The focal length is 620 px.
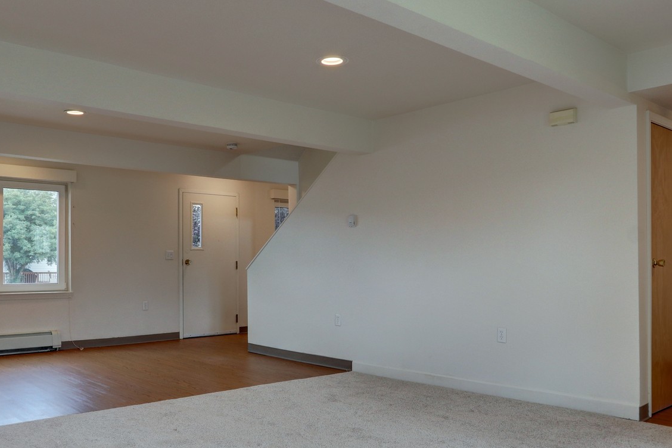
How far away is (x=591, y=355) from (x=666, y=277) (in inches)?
32.1

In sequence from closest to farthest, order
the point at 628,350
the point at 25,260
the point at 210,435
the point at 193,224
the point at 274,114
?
the point at 210,435 < the point at 628,350 < the point at 274,114 < the point at 25,260 < the point at 193,224

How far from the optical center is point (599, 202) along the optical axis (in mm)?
4431

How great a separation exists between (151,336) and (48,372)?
7.60ft

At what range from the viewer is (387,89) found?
15.8 feet

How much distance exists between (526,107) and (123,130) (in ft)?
12.1

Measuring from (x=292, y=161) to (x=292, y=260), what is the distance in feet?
4.27

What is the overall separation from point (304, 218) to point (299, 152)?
3.24 ft

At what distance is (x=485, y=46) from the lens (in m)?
3.09

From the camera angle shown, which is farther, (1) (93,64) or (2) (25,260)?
(2) (25,260)

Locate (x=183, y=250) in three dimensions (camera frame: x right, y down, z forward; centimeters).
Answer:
(-211, 37, 836)

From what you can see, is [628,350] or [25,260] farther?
[25,260]

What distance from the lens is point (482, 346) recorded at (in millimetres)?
5012

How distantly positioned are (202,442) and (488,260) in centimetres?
268

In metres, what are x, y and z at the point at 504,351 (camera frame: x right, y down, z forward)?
(1.28, 0.99, 4.87)

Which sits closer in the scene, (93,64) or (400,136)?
(93,64)

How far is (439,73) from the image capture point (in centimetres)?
447

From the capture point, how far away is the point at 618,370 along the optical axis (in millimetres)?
4296

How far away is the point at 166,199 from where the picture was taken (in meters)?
8.21

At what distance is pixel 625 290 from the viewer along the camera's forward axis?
429cm

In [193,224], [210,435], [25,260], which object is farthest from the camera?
[193,224]

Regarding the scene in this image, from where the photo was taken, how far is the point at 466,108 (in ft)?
17.1

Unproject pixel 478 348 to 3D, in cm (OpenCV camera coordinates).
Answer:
(112, 101, 503)
